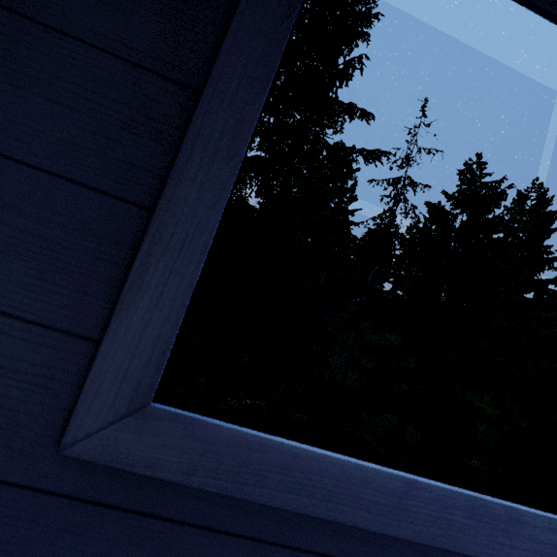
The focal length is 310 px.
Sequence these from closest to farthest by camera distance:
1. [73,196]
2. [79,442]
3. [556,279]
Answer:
[79,442] → [73,196] → [556,279]

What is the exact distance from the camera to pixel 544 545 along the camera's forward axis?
559mm

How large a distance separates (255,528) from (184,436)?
0.63 feet

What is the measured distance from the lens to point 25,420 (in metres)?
0.45

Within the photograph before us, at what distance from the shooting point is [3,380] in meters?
0.45

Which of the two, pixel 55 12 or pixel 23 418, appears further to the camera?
pixel 55 12

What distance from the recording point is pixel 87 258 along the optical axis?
0.48 meters

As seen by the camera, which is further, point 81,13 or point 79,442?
point 81,13

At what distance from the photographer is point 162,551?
0.47 m

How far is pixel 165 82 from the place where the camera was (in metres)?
0.52

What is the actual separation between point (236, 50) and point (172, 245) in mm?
348

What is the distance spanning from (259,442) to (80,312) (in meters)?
0.34

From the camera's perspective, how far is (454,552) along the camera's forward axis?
549 mm

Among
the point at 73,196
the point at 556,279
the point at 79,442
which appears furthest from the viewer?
the point at 556,279

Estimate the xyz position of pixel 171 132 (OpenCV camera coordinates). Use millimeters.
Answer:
(-178, -243, 517)

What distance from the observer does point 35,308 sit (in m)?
0.47

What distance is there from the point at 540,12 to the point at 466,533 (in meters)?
1.04

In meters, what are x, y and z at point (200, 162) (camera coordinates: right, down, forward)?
(-0.13, -0.19, 0.50)

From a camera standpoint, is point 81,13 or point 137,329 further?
point 81,13

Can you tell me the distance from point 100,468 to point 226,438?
0.62 feet

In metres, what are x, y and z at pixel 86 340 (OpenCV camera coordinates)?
(-0.29, 0.09, 0.47)

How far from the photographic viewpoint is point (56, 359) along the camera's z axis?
0.47m

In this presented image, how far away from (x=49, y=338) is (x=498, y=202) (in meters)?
14.6
